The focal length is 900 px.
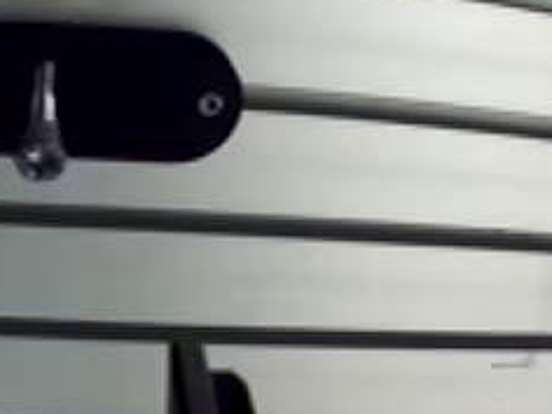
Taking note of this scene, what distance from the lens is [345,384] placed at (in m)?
0.382

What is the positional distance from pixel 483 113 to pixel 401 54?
0.046 m

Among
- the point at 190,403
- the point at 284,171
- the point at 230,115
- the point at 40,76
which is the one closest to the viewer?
the point at 190,403

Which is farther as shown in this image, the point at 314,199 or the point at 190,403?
the point at 314,199

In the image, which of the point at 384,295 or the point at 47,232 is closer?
the point at 47,232

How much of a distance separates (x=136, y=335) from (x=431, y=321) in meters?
0.124

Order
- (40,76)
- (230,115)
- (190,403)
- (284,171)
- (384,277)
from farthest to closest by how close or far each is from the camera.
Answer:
(384,277) > (284,171) > (230,115) > (40,76) > (190,403)

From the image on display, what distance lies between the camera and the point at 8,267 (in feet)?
1.070

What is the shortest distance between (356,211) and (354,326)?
5.3 centimetres

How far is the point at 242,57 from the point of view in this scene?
0.309 m

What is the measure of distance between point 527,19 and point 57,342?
221 millimetres

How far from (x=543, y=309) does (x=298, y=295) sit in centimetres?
11.6

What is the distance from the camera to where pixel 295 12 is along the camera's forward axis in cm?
30.6

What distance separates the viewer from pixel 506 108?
339mm

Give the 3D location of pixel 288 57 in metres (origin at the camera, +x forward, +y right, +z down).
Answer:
(0.312, 0.005, -0.052)

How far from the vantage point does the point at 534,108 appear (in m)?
0.341

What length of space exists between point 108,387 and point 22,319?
1.83 inches

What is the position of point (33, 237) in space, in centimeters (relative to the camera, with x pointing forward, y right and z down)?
(32.3, -8.9, 1.1)

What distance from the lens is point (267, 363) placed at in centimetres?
36.9

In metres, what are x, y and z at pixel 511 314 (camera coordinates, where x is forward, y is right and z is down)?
(0.384, 0.104, 0.046)

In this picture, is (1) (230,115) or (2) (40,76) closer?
(2) (40,76)

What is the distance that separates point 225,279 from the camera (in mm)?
347

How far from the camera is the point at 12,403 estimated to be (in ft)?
1.157
